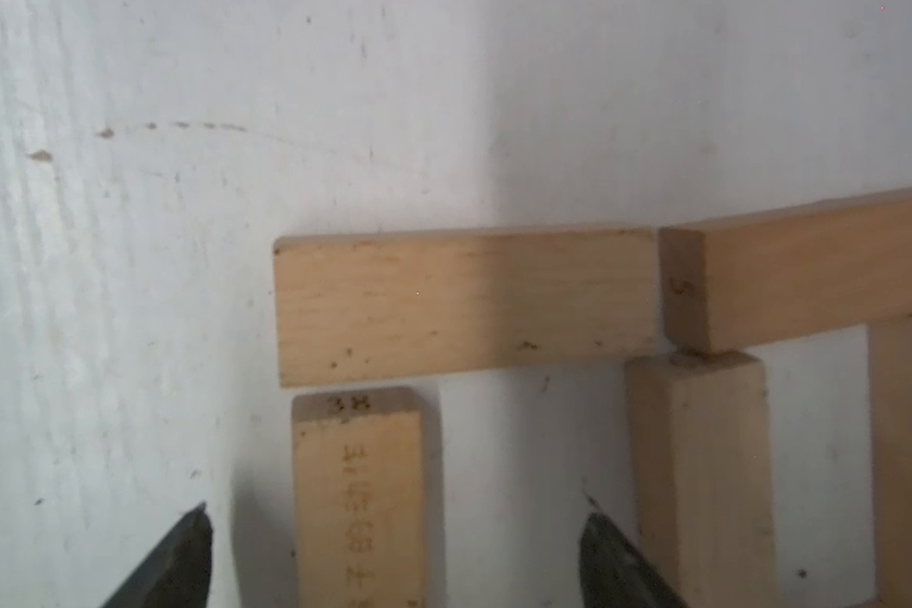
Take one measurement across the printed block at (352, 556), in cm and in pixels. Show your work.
True span ≈ 2.5 cm
Opposite edges: (296, 559), (426, 554)
Span in the image = √((426 − 296)² + (559 − 554)²) = 130 px
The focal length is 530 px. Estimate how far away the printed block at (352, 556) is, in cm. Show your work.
Distance = focal length × true span ÷ span in the image = 530 × 2.5 ÷ 130 = 10.2 cm
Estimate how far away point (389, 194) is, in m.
0.110
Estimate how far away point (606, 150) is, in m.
0.118
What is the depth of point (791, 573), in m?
0.135
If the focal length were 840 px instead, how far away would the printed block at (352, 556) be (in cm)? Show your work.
Distance = focal length × true span ÷ span in the image = 840 × 2.5 ÷ 130 = 16.2 cm
